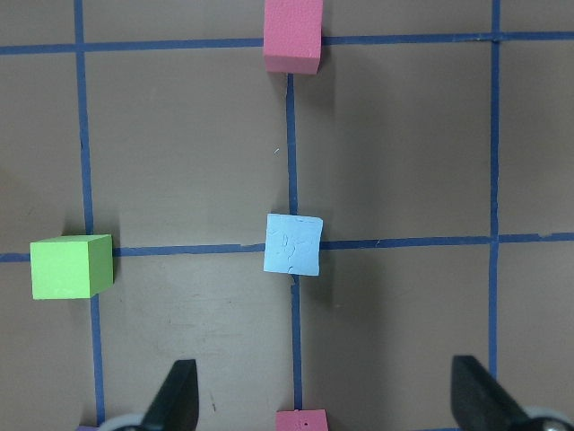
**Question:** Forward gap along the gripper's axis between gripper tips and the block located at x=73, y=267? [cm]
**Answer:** 28.8 centimeters

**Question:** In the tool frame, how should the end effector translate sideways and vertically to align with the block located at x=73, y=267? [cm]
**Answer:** left: 24.7 centimeters and down: 2.8 centimeters

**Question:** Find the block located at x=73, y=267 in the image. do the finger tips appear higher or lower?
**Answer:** lower

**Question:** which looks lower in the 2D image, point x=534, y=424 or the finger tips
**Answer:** point x=534, y=424

